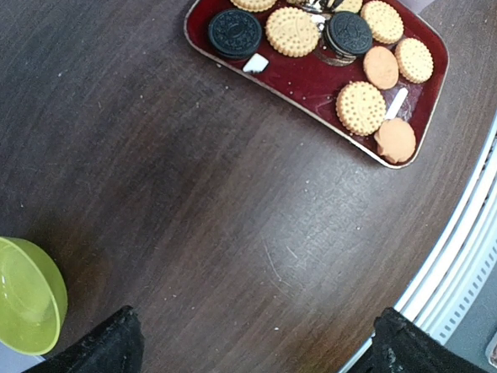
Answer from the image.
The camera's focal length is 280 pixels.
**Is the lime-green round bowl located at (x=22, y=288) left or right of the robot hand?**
Left.

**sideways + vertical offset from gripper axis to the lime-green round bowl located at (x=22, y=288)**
Left: 23.2 cm, down: 9.3 cm.

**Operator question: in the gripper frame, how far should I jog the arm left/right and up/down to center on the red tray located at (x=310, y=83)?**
Right: 4.6 cm, up: 6.7 cm.

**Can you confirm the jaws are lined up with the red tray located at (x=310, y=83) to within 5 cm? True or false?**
False.

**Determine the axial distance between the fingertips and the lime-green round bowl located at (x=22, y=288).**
Roughly 7.5 cm.

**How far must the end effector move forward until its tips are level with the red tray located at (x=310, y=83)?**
Roughly 18.8 cm.

